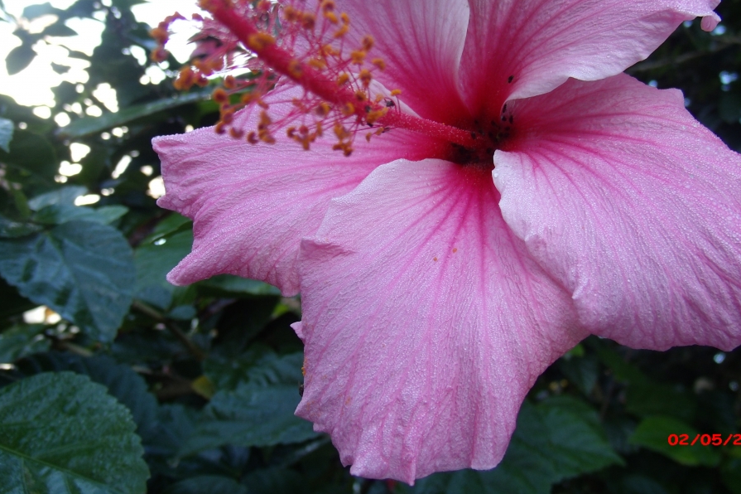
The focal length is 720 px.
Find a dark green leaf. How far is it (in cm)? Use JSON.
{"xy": [127, 115], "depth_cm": 25.4}
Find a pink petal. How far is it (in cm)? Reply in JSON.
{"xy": [422, 323], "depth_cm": 13.9}
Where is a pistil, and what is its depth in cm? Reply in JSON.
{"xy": [279, 54], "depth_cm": 14.6}
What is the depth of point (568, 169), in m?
0.15
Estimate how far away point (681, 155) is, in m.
0.14
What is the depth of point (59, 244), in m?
0.20
